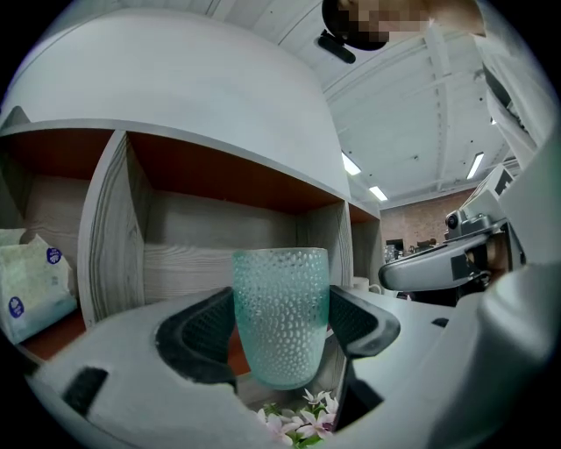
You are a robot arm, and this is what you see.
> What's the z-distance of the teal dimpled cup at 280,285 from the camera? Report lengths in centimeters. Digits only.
8.0
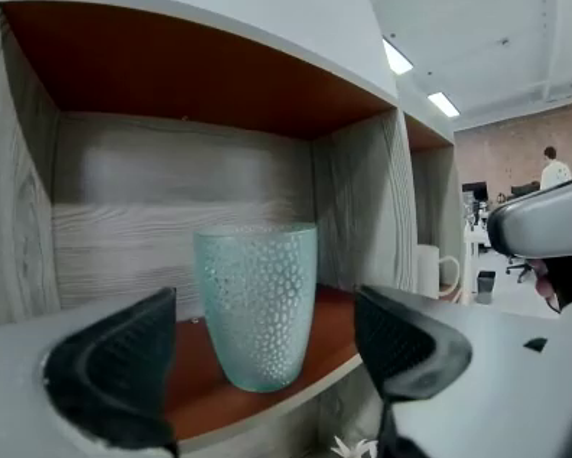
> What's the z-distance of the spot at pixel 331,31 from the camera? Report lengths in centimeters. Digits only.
32.4
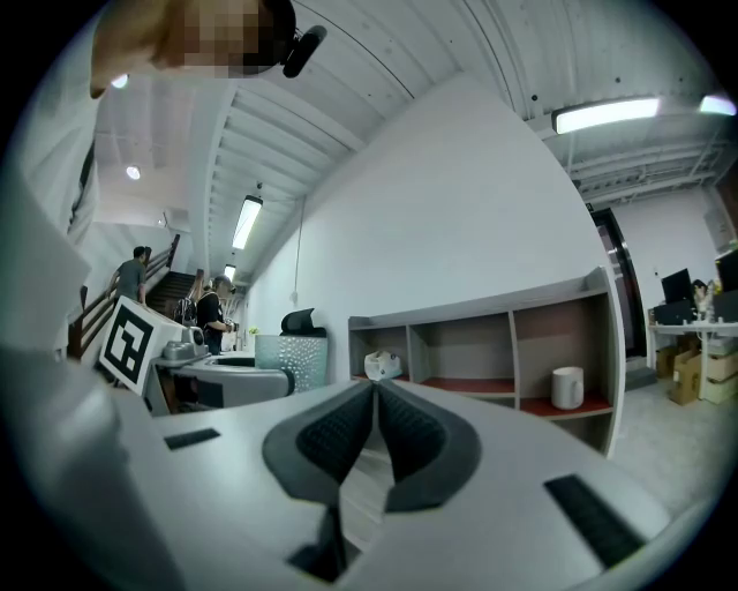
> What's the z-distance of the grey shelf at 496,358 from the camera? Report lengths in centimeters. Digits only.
46.9
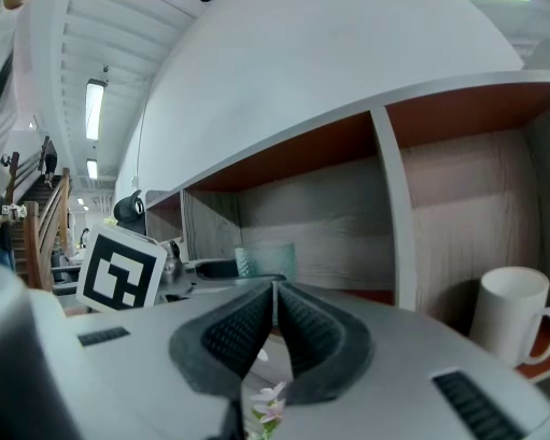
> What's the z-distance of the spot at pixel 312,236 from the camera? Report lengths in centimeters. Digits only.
27.9
